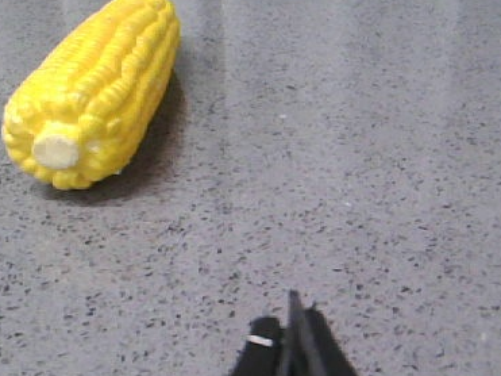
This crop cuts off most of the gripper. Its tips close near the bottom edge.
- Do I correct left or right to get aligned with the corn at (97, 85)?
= left
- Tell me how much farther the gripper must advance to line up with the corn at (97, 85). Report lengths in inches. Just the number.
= 5.8
